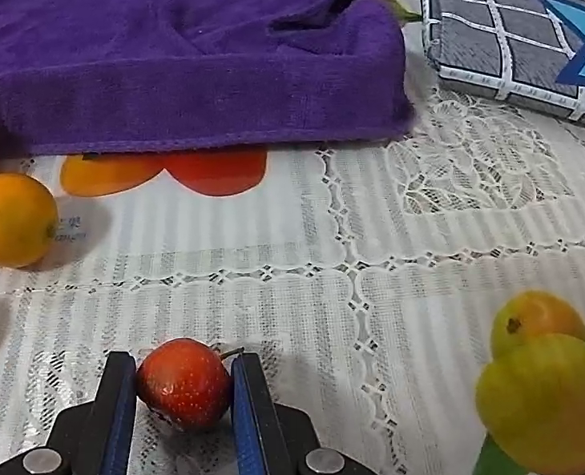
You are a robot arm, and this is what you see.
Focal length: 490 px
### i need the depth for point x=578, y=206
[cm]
17.5

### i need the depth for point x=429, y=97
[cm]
21.7

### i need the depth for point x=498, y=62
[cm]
20.0

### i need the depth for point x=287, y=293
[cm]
14.9

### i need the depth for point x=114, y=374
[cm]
9.7

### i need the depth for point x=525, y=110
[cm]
21.3

